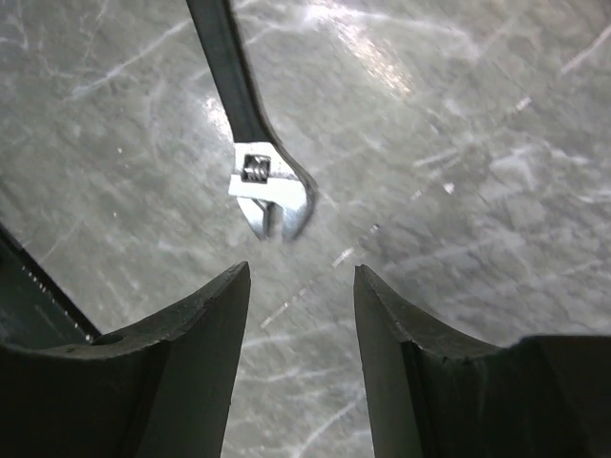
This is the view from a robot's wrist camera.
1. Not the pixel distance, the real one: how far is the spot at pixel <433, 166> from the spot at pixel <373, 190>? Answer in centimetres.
Around 3.6 centimetres.
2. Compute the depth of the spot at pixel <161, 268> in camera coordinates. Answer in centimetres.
Approximately 25.9 centimetres.
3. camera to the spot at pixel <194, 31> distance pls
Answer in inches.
About 8.7 inches from the camera.
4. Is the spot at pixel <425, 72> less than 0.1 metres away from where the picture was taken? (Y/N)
N
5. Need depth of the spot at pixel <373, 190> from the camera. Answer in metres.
It's about 0.218 metres away.
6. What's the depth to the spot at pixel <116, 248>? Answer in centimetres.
Approximately 26.4 centimetres.
